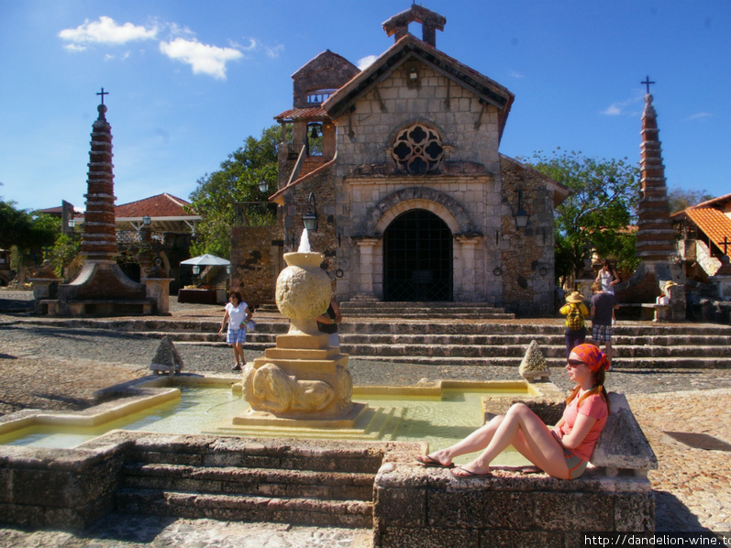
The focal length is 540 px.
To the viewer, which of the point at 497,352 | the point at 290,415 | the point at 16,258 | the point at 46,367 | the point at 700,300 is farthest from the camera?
the point at 16,258

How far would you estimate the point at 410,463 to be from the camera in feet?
11.1

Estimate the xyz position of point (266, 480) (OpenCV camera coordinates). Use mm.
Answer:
(-692, 1448, 3832)

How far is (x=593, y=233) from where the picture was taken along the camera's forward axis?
26.1m

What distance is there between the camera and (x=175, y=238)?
37.5 meters

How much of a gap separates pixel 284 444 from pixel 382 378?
4838mm

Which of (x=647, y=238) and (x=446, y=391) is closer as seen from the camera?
(x=446, y=391)

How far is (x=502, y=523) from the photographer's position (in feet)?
10.2

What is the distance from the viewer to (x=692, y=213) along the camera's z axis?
2456cm

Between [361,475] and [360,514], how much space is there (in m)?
0.25

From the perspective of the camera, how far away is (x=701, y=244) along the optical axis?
23.9 m

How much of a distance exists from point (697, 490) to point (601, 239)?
23993 mm

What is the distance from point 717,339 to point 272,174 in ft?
85.0

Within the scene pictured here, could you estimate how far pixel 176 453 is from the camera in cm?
406

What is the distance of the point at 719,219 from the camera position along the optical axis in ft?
78.7

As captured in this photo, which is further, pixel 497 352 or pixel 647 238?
pixel 647 238

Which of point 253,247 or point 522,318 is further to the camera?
point 253,247

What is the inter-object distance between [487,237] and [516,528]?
39.9 feet

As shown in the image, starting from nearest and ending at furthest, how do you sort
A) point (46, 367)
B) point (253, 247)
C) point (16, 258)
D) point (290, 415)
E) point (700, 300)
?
point (290, 415), point (46, 367), point (700, 300), point (253, 247), point (16, 258)

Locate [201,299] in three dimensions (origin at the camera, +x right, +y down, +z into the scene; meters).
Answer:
(-6.98, 1.07, 23.39)

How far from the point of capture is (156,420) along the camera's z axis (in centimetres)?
552

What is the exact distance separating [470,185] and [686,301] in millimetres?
6240

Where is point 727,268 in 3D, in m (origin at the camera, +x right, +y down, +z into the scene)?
(9.53, -0.13, 14.00)
